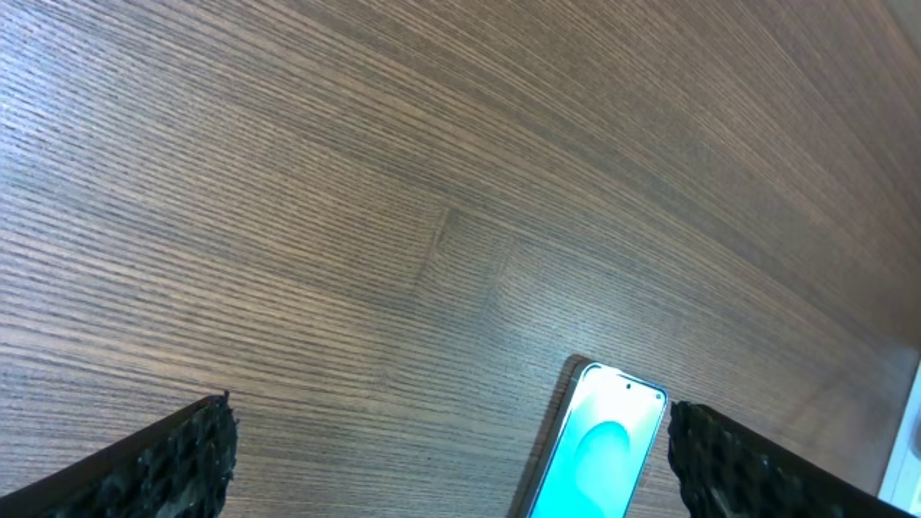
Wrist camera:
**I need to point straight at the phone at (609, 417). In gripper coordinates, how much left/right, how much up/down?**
It's 8.0 cm right and 11.5 cm down.

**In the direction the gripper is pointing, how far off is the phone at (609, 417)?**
11.8 cm along the approach axis.

